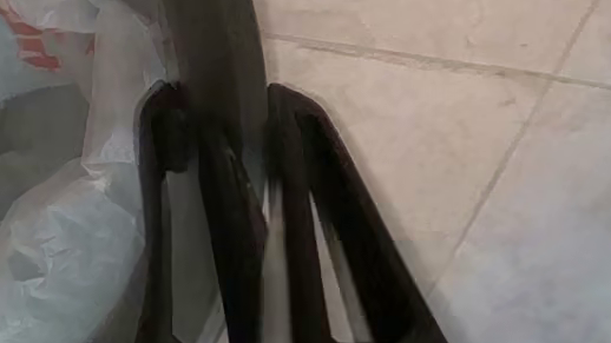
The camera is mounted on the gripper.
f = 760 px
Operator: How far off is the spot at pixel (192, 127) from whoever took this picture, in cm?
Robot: 12.0 cm.
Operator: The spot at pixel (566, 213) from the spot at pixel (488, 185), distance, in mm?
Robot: 69 mm.
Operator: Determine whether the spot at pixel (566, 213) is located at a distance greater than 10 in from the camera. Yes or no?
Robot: Yes.
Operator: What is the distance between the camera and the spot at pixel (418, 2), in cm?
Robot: 42.1 cm.
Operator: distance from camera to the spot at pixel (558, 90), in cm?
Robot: 48.1 cm.
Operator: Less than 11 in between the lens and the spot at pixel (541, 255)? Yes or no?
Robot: No.
